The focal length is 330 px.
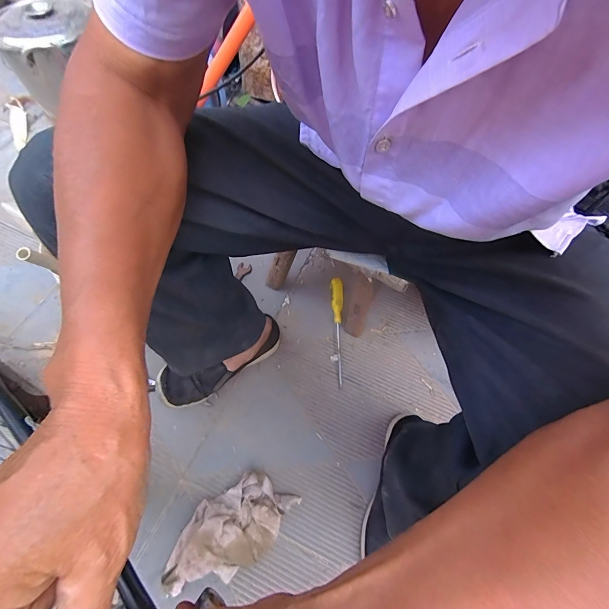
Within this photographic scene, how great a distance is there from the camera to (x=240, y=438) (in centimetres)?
62.2

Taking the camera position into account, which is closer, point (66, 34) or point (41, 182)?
point (41, 182)

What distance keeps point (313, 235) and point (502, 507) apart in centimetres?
29.7

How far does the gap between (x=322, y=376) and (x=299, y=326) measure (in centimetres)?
12.4

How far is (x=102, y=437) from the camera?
0.511ft

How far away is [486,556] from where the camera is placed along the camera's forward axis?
13.5 centimetres

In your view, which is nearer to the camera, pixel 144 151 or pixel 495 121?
pixel 495 121

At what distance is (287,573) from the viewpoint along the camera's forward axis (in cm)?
52.7

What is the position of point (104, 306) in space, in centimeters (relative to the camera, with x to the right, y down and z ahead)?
(-10.9, 0.1, 17.7)

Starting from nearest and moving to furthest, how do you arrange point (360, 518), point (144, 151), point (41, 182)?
point (144, 151) → point (41, 182) → point (360, 518)

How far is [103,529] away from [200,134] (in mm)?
316

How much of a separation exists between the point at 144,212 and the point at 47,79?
923 mm

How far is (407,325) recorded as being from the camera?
733mm

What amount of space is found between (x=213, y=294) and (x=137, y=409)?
0.917 feet

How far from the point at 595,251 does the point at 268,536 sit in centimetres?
59.8

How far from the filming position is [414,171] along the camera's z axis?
0.239 meters

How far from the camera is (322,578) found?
0.514 metres

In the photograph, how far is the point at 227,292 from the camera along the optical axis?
1.542ft

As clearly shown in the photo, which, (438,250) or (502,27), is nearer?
(502,27)

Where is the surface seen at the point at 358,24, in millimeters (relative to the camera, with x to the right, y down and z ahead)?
(30, -156, 181)

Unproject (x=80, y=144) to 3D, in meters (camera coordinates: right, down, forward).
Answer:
(-0.139, -0.099, 0.202)

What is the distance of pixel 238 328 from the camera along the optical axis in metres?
0.528

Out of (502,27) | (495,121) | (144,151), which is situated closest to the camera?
(502,27)
